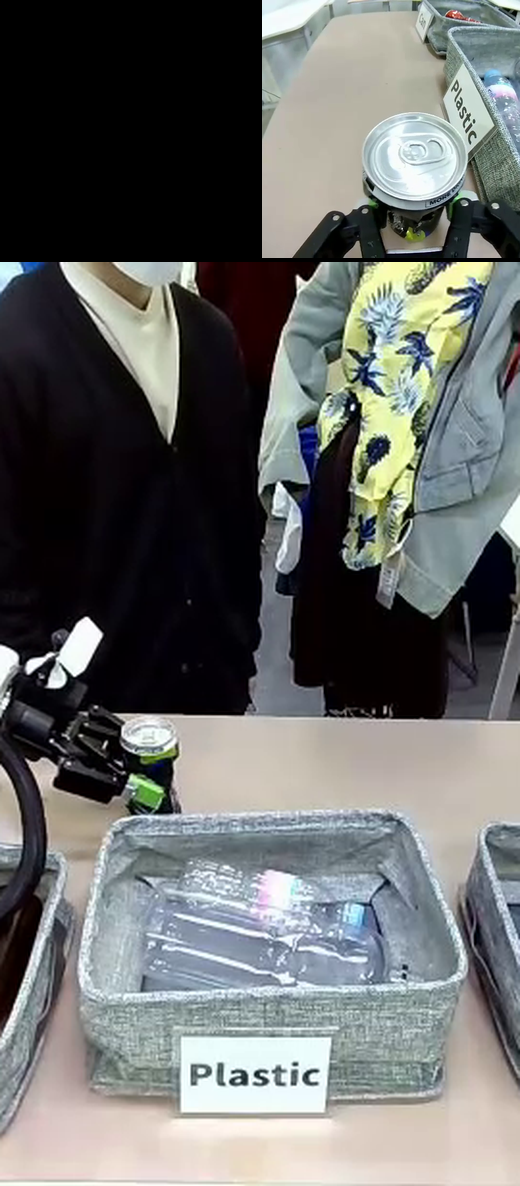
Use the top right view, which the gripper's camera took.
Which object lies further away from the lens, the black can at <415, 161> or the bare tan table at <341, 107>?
the bare tan table
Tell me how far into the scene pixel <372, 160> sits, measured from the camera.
about 11.0 cm
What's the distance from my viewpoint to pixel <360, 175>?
about 23.0 cm
